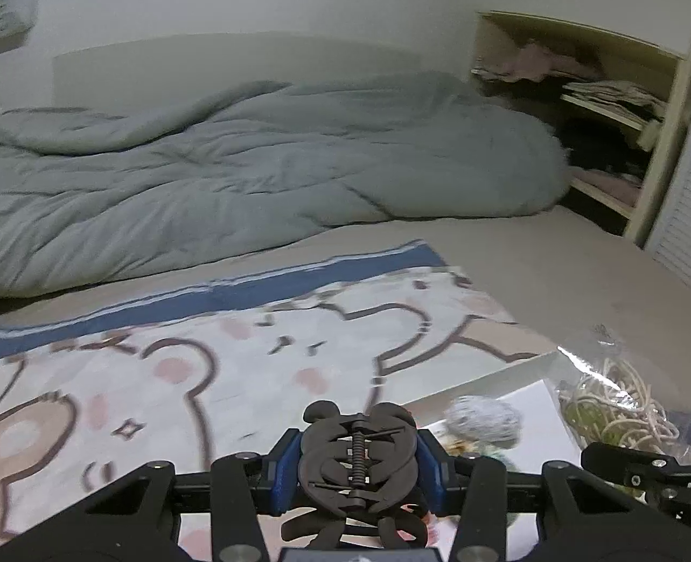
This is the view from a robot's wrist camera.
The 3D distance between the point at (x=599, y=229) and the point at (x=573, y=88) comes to 49 centimetres.
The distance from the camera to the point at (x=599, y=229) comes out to 102 centimetres.
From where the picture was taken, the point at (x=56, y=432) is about 34 centimetres away.
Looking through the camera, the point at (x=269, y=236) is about 74 centimetres away.
